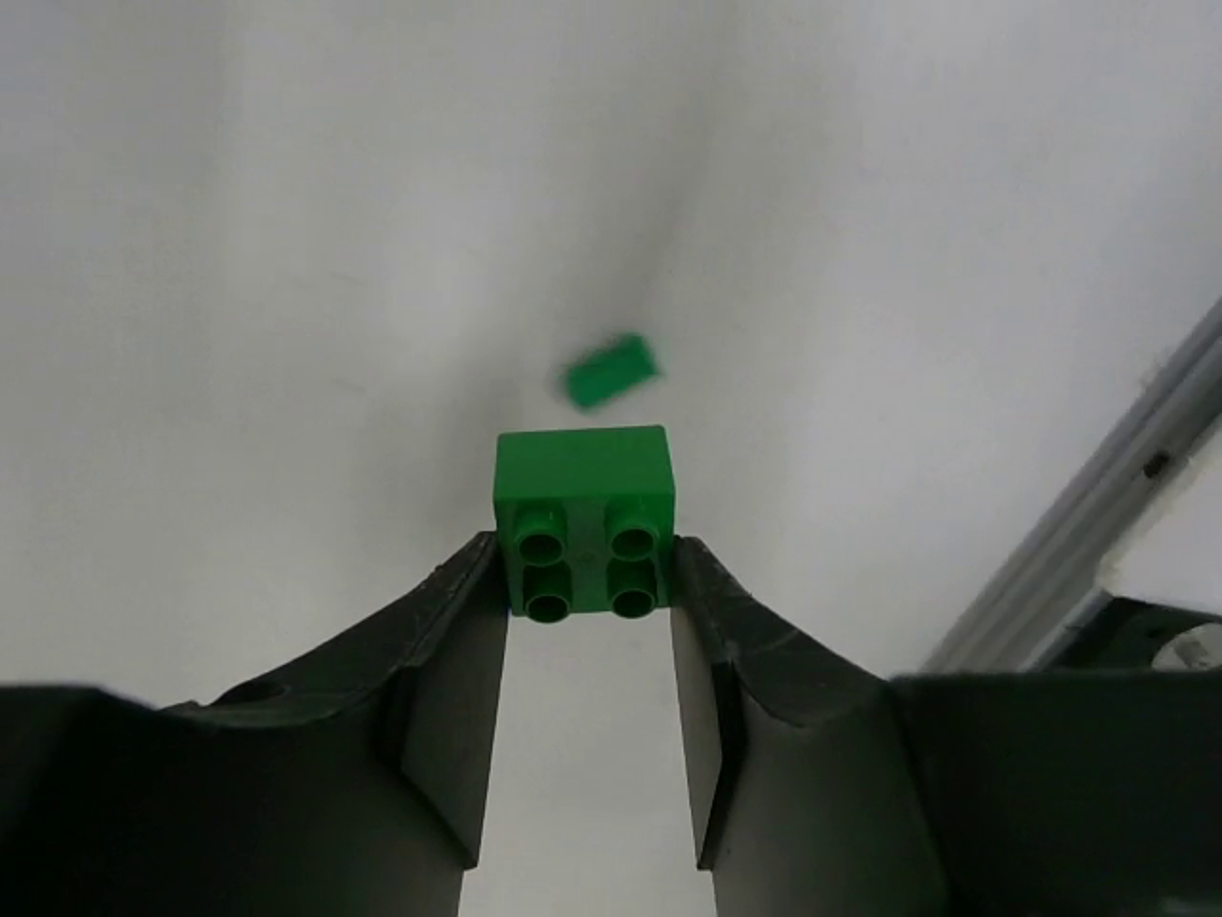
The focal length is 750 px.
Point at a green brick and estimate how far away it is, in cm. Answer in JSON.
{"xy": [583, 497], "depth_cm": 13.0}
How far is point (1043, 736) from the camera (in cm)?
3.2
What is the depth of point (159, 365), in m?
0.182
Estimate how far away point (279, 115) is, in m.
0.152
